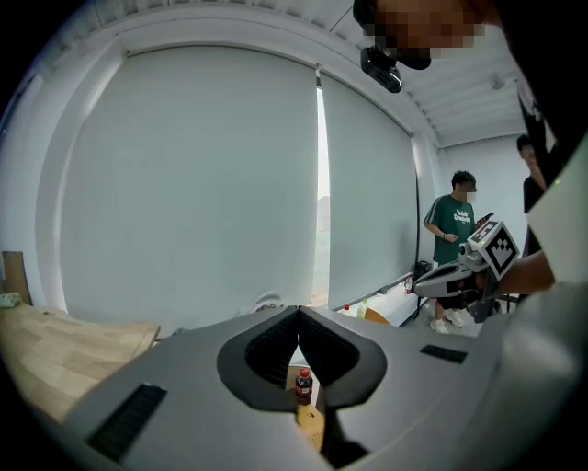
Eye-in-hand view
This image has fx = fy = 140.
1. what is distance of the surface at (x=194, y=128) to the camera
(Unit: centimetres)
around 53.5 cm
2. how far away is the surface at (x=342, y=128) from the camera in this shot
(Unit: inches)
around 35.6 in
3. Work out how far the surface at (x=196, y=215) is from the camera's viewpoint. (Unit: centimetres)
around 59.0 cm
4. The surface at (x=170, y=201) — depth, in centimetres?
around 52.8 cm
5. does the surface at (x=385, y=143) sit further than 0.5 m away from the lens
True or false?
true
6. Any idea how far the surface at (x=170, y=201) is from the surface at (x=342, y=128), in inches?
around 49.4 in
